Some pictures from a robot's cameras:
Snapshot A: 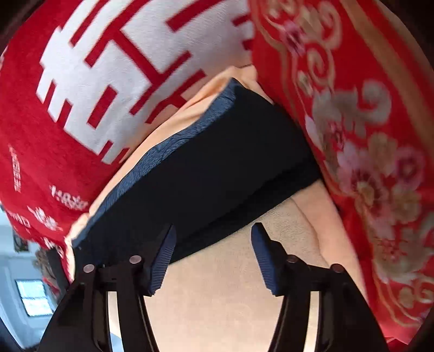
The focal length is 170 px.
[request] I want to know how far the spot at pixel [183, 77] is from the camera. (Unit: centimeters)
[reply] 19.8 centimeters
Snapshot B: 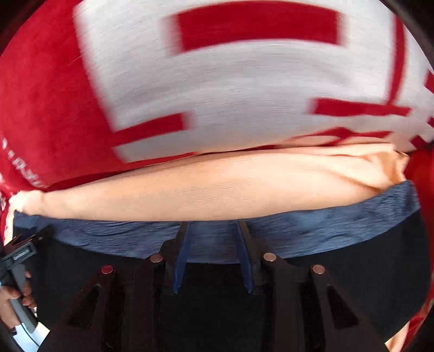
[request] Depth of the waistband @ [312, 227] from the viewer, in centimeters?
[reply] 10.3 centimeters
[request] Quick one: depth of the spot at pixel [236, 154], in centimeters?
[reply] 11.4 centimeters
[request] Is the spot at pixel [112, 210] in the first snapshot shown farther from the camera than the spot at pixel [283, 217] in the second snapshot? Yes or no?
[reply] yes
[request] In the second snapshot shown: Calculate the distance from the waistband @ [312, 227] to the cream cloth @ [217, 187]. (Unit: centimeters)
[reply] 7.6 centimeters
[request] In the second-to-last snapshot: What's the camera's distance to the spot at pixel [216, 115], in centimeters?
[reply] 18.8 centimeters
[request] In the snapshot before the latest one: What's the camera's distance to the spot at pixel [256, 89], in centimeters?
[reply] 18.4 centimeters
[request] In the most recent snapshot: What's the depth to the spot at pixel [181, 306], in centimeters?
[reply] 9.5 centimeters
